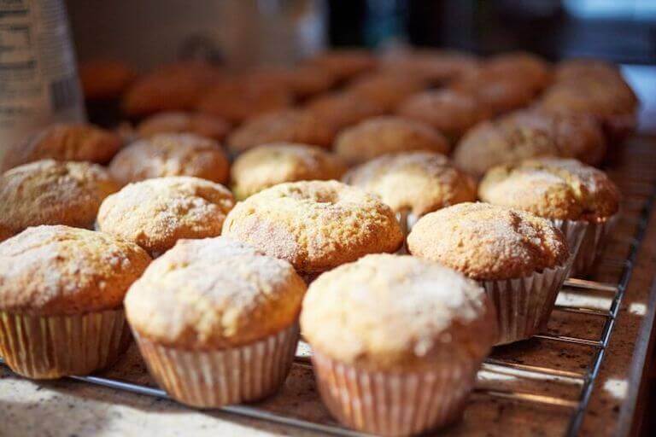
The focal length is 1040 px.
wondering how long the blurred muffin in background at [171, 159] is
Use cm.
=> I make the blurred muffin in background at [171, 159] about 6.5cm.
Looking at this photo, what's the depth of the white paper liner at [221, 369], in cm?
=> Roughly 40.5cm from the viewpoint.
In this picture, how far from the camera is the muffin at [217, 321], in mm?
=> 399mm, roughly.
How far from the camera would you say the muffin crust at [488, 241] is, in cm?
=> 45.0cm or so.
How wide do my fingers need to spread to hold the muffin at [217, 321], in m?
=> roughly 0.069m
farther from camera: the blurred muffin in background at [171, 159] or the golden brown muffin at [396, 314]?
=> The blurred muffin in background is the farther one.
